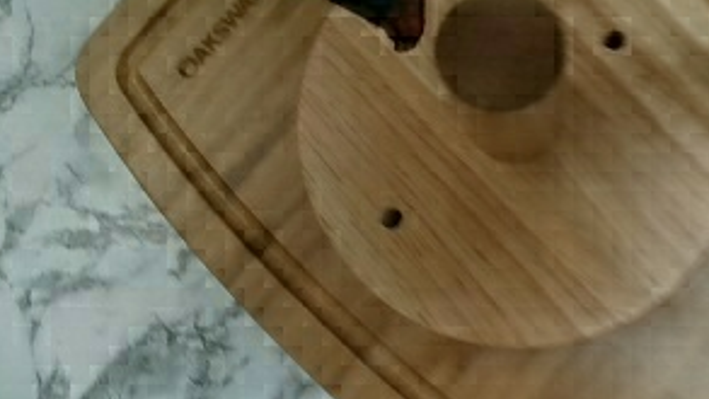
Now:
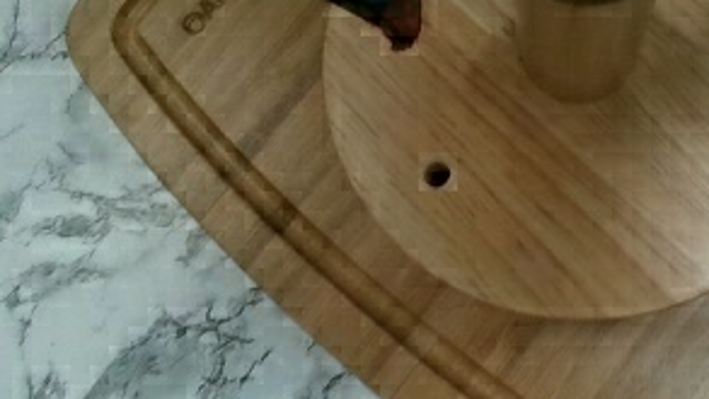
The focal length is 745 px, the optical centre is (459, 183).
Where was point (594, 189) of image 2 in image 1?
[523, 237]
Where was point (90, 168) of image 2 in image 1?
[95, 187]
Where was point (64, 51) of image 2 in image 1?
[72, 82]
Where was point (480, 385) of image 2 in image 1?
[426, 398]
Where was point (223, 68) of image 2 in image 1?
[213, 109]
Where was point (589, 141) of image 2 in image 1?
[521, 195]
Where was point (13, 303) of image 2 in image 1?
[25, 305]
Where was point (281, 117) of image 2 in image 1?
[263, 155]
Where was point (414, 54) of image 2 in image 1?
[375, 113]
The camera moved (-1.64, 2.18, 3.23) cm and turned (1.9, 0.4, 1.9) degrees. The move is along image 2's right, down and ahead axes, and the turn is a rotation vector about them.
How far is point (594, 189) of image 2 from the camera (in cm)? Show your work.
Same point in image 1: (523, 237)
Lens distortion: small
Corrected for the turn = (523, 237) rotated by (-1.9, -0.4, -1.9) degrees = (520, 260)
Disparity in x = 520 − 594 = -74 px
Pixels from centre = 520 − 459 = 61 px
Depth = (focal length × move right − pixels from centre × move ahead) / disparity = (745 × (-1.64) − 61 × 3.23) / (-74) = (-1221.8 − 197.03) / (-74) = -1418.83 / (-74) = 19.2 cm
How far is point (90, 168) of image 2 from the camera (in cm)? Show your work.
Same point in image 1: (95, 187)
Lens distortion: small
Corrected for the turn = (95, 187) rotated by (-1.9, -0.4, -1.9) degrees = (89, 224)
Disparity in y = 224 − 168 = 56 px
Pixels from centre = 224 − 183 = 41 px
Depth = (focal length × move down − pixels from centre × move ahead) / disparity = (745 × 2.18 − 41 × 3.23) / 56 = (1624.1 − 132.43) / 56 = 1491.67 / 56 = 26.6 cm
